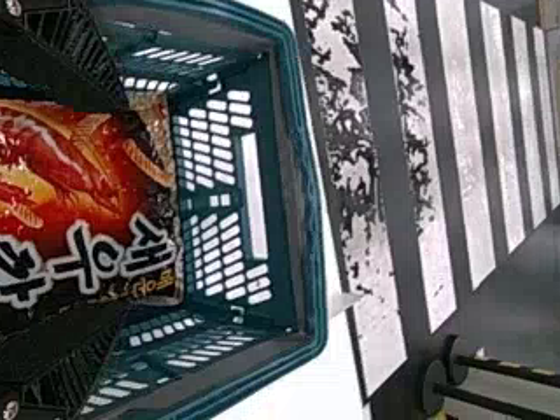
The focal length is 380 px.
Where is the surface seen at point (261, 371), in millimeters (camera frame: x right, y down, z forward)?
(-10, 85, 198)

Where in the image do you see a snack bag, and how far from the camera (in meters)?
[49, 202], 0.225 meters

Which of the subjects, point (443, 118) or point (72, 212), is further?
point (443, 118)

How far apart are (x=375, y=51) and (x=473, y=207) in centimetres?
155.1

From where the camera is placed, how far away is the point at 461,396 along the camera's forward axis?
215.3 cm

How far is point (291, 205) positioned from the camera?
231 mm

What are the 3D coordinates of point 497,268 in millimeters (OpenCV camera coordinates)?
(1838, 496, 3280)

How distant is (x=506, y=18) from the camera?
3.79 m

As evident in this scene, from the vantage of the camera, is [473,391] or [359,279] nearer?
[359,279]

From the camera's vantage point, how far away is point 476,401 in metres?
2.09

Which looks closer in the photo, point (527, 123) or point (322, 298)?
point (322, 298)

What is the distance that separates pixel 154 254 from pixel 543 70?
19.428 feet

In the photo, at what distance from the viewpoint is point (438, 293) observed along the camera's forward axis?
2455 millimetres

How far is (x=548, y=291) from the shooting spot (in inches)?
177.55

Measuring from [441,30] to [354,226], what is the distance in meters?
1.75

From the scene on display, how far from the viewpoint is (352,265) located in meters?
1.81

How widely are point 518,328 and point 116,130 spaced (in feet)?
14.09

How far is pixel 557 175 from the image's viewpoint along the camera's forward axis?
16.885ft
